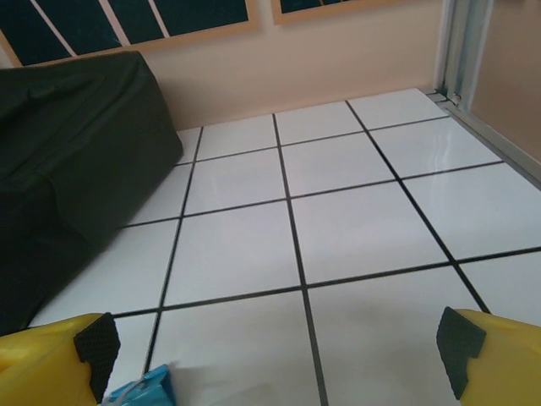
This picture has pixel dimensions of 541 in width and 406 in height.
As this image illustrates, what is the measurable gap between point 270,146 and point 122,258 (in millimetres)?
200

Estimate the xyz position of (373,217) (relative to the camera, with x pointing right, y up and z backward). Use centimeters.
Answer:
(8.2, -0.9, -26.6)

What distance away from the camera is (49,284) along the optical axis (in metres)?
0.243

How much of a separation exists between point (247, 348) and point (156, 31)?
0.406m

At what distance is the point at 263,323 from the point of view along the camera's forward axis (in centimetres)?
20.8

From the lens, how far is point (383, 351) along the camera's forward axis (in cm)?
18.2

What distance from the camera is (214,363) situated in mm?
193

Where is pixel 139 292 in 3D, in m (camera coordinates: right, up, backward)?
(-0.096, -0.063, -0.245)

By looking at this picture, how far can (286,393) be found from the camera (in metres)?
0.173

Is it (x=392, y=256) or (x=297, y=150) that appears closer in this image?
(x=392, y=256)

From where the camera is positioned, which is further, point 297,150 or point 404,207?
point 297,150

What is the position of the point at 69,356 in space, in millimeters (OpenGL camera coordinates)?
(-45, -34, -74)

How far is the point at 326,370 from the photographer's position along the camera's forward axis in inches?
7.05

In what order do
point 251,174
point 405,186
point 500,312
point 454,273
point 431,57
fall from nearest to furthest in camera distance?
1. point 500,312
2. point 454,273
3. point 405,186
4. point 251,174
5. point 431,57

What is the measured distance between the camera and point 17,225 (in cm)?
21.5

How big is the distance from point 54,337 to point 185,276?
0.177m

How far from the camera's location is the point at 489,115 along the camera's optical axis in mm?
418

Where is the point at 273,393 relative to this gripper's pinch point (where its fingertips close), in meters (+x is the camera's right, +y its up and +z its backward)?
(0.000, -0.064, -0.081)

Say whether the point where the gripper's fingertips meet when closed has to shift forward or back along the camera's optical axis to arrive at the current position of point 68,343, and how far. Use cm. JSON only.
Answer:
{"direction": "back", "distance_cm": 1.9}

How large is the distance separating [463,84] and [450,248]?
0.331m

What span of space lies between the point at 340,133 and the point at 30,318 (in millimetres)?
336

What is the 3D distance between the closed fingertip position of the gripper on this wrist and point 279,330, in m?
0.117

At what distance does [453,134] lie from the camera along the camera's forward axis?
342 mm

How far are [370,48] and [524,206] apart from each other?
0.991ft

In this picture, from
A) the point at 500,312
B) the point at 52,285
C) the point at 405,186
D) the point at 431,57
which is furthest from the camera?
the point at 431,57

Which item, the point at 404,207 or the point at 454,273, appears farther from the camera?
the point at 404,207

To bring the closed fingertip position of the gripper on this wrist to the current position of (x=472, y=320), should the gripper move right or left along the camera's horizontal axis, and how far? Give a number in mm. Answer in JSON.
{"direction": "right", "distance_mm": 47}
